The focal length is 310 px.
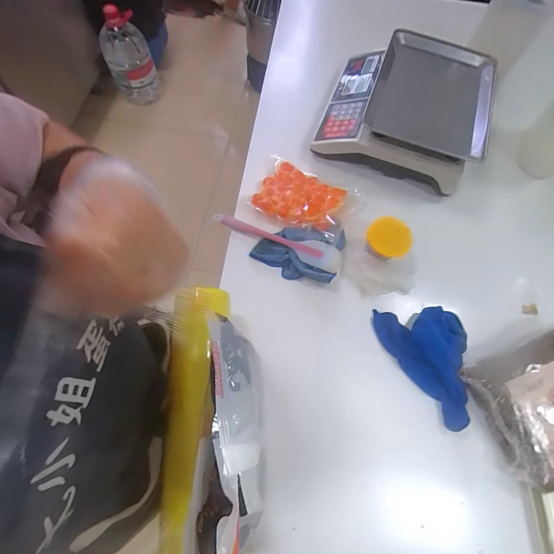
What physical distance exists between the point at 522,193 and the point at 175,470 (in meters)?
0.815

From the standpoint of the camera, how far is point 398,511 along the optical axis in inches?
18.37

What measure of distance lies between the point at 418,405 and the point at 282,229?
0.396 metres

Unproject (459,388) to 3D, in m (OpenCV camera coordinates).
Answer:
(0.301, 0.184, 0.513)

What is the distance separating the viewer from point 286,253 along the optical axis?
1.953 feet

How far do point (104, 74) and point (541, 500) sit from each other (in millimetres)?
2810

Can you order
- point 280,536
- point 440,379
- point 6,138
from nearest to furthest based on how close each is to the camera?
point 6,138, point 280,536, point 440,379

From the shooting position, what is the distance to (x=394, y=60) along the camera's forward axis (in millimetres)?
761

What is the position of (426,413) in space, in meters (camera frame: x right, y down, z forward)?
(0.247, 0.225, 0.513)

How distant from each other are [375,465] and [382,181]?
55.5 centimetres

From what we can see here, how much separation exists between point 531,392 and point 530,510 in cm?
17.6

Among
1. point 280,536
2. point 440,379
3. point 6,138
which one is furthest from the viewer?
point 440,379

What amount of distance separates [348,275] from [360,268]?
0.088ft

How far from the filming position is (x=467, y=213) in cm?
65.1

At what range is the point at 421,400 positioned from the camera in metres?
0.521

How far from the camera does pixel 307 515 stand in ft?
1.525

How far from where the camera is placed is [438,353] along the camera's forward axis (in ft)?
1.758

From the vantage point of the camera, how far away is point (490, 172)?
69.4cm

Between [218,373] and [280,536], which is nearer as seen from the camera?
[218,373]

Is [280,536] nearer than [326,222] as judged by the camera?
Yes

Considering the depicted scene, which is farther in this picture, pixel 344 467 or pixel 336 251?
pixel 336 251

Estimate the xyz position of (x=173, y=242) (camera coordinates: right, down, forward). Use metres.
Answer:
(-0.068, -0.023, 0.203)

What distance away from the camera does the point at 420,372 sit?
0.536 meters
